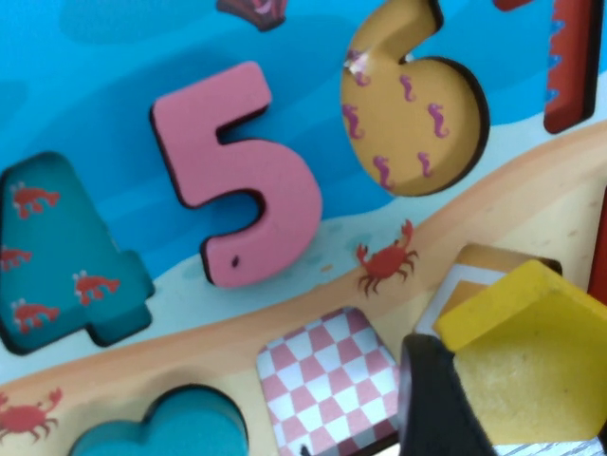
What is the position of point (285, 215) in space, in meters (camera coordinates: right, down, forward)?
(-0.004, -0.003, 0.109)

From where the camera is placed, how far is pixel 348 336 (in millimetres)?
128

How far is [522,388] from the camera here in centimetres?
10.9

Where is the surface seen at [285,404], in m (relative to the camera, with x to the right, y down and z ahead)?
(-0.004, 0.038, 0.128)

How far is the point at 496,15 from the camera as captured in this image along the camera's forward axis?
0.117m

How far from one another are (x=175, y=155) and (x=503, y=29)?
0.231ft

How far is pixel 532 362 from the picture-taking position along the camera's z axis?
0.350 ft

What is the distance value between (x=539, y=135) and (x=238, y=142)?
0.064 metres

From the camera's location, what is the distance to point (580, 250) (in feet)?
0.423

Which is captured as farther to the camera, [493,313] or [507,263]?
[507,263]

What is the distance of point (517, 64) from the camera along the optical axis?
0.120m

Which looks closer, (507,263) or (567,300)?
(567,300)

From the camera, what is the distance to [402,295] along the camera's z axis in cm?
12.3

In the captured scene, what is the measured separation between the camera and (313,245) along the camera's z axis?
0.117 meters

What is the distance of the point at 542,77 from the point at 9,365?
121 millimetres

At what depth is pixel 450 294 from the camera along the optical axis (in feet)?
0.424

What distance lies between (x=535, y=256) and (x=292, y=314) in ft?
0.180

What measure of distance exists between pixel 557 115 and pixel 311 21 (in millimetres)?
56

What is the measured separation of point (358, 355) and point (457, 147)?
0.165ft

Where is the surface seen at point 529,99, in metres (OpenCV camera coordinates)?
(0.047, -0.028, 0.121)
